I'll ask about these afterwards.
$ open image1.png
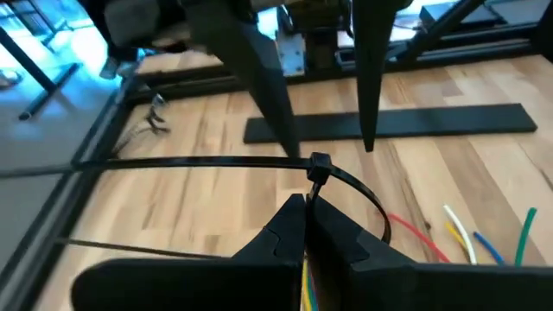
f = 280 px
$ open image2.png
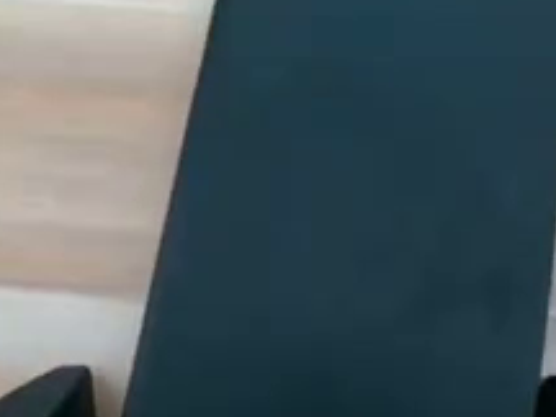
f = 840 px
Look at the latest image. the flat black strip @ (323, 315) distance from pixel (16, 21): 0.067 metres
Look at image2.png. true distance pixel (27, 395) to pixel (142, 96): 0.050 metres
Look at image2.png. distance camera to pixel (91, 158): 0.120 metres
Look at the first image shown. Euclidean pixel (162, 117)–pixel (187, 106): 0.046 metres
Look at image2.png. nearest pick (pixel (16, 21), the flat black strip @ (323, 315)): the flat black strip @ (323, 315)
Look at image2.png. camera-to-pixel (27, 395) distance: 0.088 metres
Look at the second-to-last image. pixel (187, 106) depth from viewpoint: 0.510 metres
